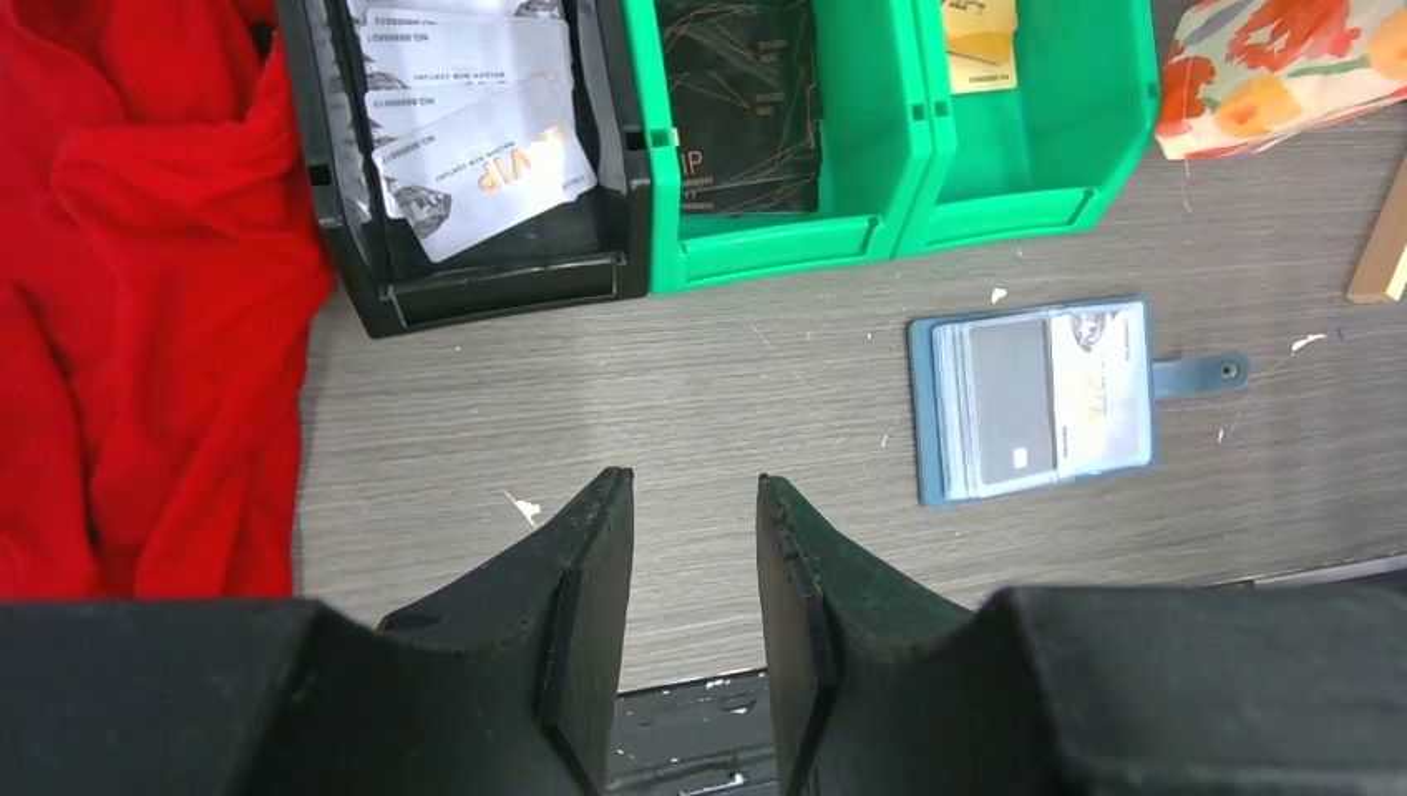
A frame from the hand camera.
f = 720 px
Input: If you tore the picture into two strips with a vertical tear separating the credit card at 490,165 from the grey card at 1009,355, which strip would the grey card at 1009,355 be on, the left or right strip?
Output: Right
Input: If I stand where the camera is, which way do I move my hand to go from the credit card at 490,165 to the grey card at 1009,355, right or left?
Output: Right
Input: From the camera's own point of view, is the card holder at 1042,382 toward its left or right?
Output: Right
